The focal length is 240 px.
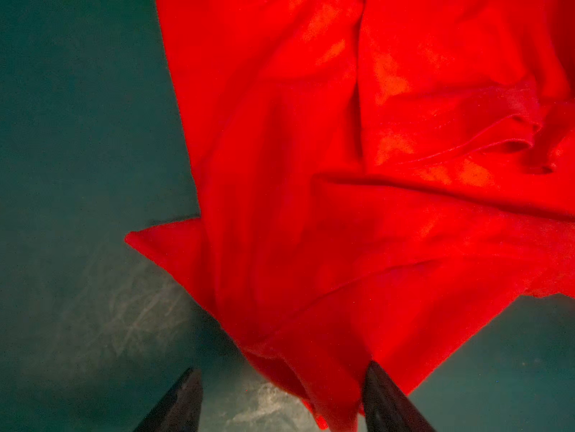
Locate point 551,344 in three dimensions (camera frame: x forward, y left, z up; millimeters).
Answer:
(166, -177, -81)

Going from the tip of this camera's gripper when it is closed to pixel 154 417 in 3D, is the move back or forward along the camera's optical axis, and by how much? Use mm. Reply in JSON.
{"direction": "back", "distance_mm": 29}

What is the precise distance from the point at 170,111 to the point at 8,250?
3.39 inches

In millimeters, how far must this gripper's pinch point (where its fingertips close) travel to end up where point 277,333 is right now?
10

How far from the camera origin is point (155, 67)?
0.11m

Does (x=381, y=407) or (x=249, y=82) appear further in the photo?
(x=249, y=82)

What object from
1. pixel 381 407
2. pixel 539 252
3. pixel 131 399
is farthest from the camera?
pixel 539 252

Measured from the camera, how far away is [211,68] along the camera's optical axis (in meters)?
0.11

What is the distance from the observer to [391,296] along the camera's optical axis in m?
0.11

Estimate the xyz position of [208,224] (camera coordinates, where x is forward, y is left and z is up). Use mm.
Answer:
(105, 35, -4)

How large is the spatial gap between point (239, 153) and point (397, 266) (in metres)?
0.09

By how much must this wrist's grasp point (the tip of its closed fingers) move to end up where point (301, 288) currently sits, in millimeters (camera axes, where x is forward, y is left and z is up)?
(13, -10, 24)

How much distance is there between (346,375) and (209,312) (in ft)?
0.20

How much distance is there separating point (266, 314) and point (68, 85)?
0.13 metres

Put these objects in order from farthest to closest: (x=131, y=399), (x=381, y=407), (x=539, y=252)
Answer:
1. (x=539, y=252)
2. (x=131, y=399)
3. (x=381, y=407)

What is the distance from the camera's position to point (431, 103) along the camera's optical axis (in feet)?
0.41

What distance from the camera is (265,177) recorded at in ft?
0.36

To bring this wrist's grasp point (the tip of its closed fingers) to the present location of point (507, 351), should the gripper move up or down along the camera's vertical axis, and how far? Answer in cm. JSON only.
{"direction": "down", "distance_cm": 2.7}

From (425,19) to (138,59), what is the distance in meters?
0.15

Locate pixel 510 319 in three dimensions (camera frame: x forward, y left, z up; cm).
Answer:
(15.8, -14.3, -6.2)

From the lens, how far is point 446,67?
0.14 metres

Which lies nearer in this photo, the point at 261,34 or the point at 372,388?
the point at 372,388

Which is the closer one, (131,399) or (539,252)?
(131,399)

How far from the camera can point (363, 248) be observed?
4.41 inches

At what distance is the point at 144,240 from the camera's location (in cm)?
10.3

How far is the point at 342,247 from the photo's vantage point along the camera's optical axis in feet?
0.36

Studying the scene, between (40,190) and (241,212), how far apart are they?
0.09 meters
